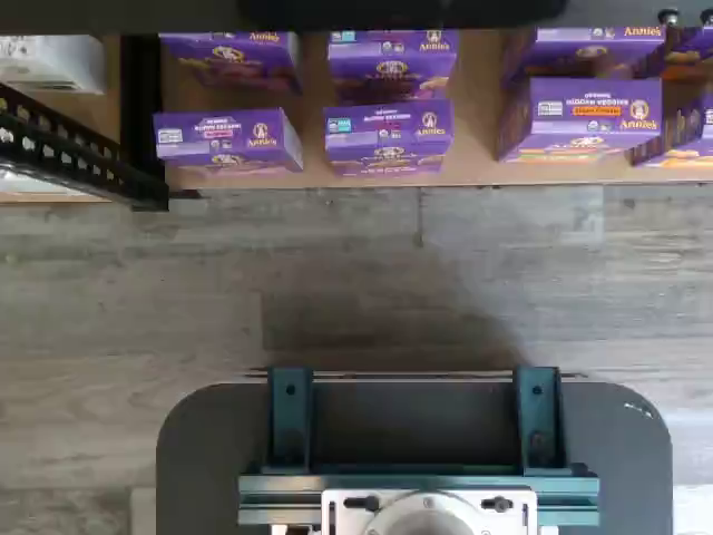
Tell me the distance between the camera and the spot at pixel x=78, y=517.
[A] 40.5 inches [B] 82.0 inches [C] 166.1 inches
A
How far apart, point to point, are the spot at pixel x=241, y=233 and the spot at pixel x=647, y=458?
[A] 24.9 inches [B] 7.3 inches [C] 3.9 inches [D] 13.5 inches
A
How much distance separates the camera from the spot at pixel x=527, y=230?
[A] 39.1 inches [B] 72.7 inches [C] 21.0 inches
A
